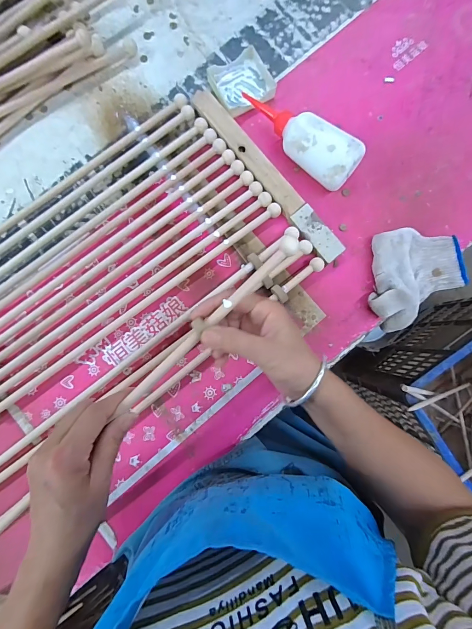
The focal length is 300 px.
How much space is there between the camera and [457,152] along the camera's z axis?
42.6 cm

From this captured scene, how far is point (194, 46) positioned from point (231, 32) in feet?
0.190

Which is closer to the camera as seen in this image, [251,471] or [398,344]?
[251,471]

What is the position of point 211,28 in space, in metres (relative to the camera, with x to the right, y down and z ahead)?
(-0.036, -0.417, 0.438)

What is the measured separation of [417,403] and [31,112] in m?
0.849

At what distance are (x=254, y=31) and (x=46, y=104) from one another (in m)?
0.317

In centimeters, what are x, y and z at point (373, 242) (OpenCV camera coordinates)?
(18.4, -9.7, 40.4)

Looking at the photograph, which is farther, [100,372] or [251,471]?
[100,372]

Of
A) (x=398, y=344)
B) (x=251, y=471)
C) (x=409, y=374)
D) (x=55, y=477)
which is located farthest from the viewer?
(x=398, y=344)

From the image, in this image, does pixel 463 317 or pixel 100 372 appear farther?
pixel 463 317

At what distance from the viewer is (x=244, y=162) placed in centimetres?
40.9

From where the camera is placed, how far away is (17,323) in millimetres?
402

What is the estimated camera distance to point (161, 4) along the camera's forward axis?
1.440 ft

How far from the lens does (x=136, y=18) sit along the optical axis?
1.441ft

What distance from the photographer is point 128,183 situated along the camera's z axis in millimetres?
420

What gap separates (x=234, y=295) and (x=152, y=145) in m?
0.286

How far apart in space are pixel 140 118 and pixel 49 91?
0.134 meters

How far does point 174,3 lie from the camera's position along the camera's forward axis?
439mm

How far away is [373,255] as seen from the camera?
40.8cm

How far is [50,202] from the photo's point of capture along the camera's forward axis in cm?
41.4

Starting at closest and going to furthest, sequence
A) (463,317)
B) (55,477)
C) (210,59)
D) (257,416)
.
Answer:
(55,477) → (257,416) → (210,59) → (463,317)

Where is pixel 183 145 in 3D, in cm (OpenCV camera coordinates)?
(-7.3, -23.6, 41.9)

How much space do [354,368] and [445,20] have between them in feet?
2.653
